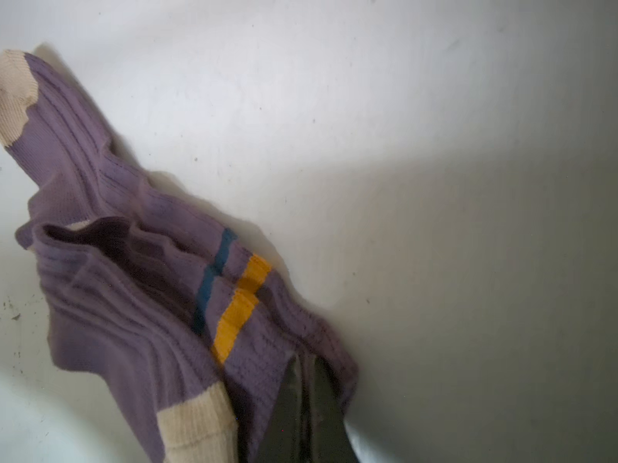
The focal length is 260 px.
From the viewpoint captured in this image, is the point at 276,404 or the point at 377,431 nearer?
the point at 276,404

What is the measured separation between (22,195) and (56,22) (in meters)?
0.126

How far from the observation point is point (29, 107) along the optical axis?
18.2 centimetres

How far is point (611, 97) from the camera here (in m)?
0.063

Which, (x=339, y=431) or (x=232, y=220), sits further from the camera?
(x=232, y=220)

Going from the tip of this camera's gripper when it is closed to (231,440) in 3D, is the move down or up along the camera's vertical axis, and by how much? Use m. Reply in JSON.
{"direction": "down", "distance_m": 0.024}

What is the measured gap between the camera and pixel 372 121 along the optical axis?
87mm

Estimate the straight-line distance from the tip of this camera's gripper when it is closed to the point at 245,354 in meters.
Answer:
0.023

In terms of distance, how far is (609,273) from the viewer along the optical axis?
0.065m

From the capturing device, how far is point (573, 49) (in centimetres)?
6.6

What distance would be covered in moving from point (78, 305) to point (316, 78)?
13.7cm

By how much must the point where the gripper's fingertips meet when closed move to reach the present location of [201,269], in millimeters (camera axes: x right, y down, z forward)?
(-42, -33, 12)

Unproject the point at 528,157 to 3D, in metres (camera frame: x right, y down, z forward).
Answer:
(0.059, -0.019, 0.070)

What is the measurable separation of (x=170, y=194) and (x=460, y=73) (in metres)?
0.128

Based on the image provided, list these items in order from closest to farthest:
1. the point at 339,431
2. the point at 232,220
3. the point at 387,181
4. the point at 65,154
the point at 339,431 → the point at 387,181 → the point at 232,220 → the point at 65,154

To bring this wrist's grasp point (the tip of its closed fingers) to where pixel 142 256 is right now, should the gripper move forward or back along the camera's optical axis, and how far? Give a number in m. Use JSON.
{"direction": "forward", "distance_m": 0.024}

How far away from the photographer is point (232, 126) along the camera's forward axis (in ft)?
0.364

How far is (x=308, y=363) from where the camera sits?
0.301ft

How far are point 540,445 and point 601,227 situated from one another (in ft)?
0.186

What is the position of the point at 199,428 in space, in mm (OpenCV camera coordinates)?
(-40, 67, 96)

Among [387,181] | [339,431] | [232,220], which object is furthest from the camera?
[232,220]

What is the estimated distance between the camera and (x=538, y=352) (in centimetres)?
7.2

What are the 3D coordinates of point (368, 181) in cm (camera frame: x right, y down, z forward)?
(2.0, -1.6, 8.8)

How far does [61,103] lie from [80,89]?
1.5cm

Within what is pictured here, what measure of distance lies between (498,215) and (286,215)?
6.8 cm

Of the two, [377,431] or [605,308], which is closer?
[605,308]

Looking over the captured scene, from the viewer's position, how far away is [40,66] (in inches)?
6.84
